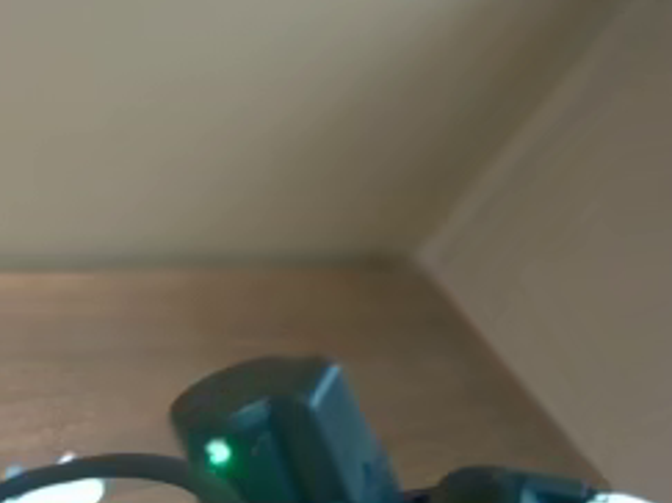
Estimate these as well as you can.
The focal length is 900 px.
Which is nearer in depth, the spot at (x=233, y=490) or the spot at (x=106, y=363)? spot at (x=233, y=490)
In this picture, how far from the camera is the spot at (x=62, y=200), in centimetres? 75
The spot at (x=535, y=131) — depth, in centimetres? 113
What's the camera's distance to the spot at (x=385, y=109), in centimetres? 94
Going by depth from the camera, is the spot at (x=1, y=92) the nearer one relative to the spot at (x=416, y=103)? Yes
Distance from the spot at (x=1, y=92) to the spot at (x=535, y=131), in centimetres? 70
